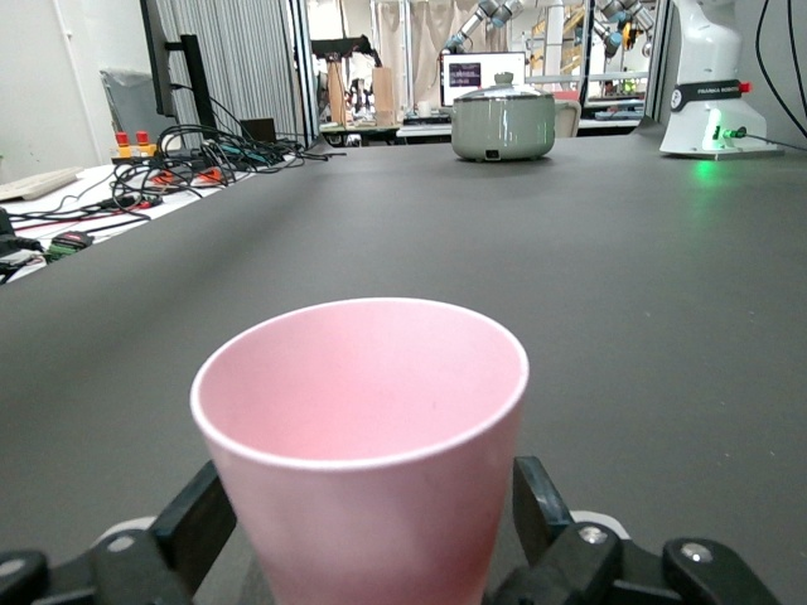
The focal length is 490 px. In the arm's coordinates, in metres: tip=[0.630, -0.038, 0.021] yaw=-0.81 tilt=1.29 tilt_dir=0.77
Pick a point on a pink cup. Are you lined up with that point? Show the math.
Pink cup: at (363, 429)
Spot straight below the gripper: (376, 492)
Gap right in the image ≈ -0.002 m
Gap up in the image ≈ 0.001 m
Image right, in the arm's axes = (cos(yaw), sin(yaw)) = (cos(-0.81), sin(-0.81)) = (0.689, -0.724)
Image up, in the arm's axes = (-sin(yaw), cos(yaw)) = (0.724, 0.689)
Move = gap right × image right + gap up × image up = -0.002 × (0.689, -0.724) + 0.001 × (0.724, 0.689) = (-0.001, 0.002) m
Goal = tip + move = (0.630, -0.038) + (-0.001, 0.002) = (0.629, -0.036) m
Length of the move = √((-0.001)² + 0.002²) = 0.002 m
Lined up (within 0.02 m)? 0.002 < 0.02, so yes
